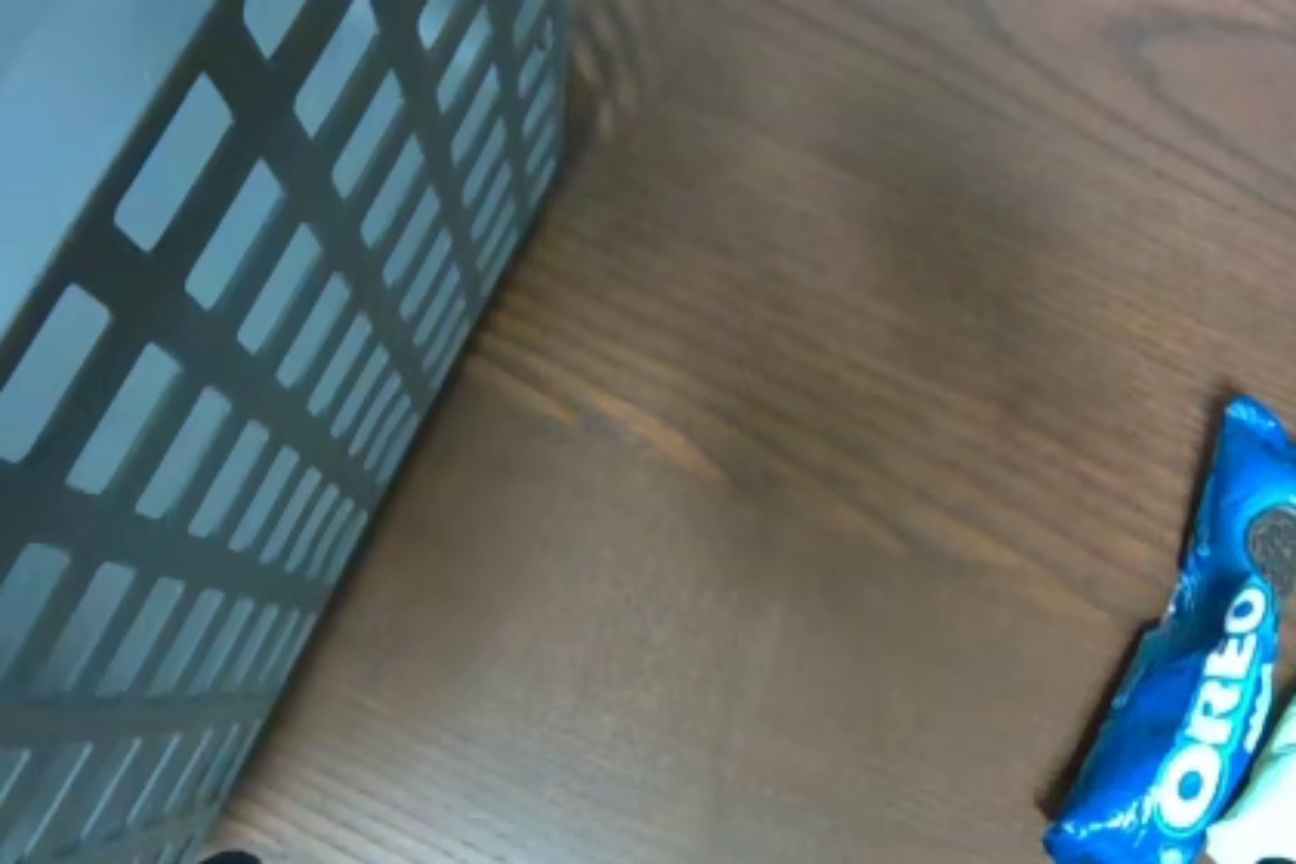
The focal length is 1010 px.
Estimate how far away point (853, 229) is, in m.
0.406
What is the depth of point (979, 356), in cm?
40.1
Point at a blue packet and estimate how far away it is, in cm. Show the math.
Position in the image: (1158, 782)
Endpoints: (1145, 633), (1270, 686)
Size in pixels = sqrt((1270 - 1145)^2 + (686 - 633)^2) = 136 px
Real size ≈ 4.7 cm
Distance from the camera = focal length * real size / size in pixels = 1010 * 4.7 / 136 = 34.9 cm
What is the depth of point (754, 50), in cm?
41.7
